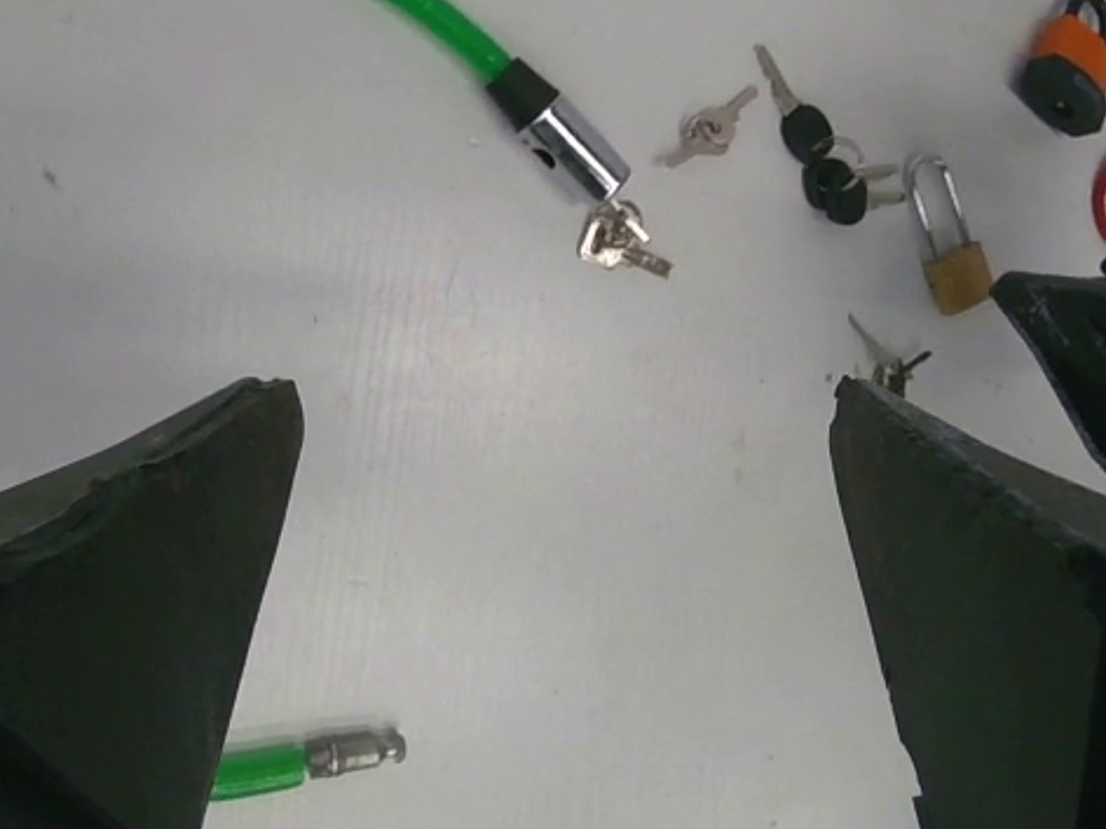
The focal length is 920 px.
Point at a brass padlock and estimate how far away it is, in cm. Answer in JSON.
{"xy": [957, 275], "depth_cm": 41.2}
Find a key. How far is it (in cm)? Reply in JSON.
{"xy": [804, 129], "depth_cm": 38.3}
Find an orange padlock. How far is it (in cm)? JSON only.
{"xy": [1069, 66], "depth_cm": 42.7}
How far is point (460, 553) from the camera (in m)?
0.328
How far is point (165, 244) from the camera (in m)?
0.286
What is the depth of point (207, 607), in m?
0.114
